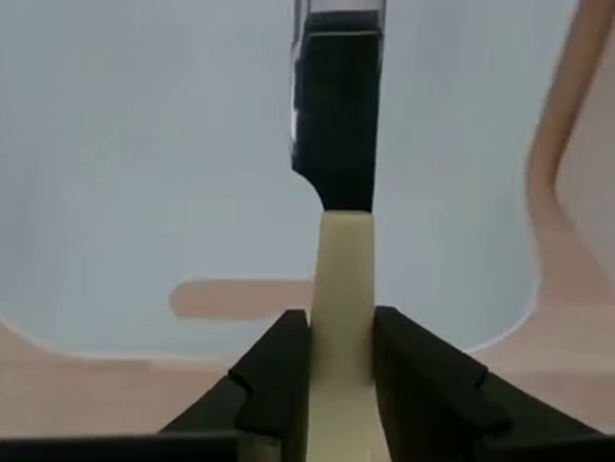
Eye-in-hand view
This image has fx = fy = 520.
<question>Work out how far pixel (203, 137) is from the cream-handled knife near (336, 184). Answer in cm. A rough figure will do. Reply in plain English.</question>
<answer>It comes to 11 centimeters.</answer>
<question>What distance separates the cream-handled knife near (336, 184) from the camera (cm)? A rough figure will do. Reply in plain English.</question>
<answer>Approximately 10 centimeters.</answer>
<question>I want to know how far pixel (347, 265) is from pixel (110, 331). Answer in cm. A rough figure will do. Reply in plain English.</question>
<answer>About 19 centimeters apart.</answer>
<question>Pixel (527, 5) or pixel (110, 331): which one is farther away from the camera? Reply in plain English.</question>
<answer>The farther one is pixel (110, 331).</answer>
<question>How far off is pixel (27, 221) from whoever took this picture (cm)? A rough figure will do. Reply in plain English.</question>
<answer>I'd estimate 21 centimeters.</answer>
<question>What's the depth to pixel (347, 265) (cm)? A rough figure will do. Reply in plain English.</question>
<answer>Its depth is about 10 centimeters.</answer>
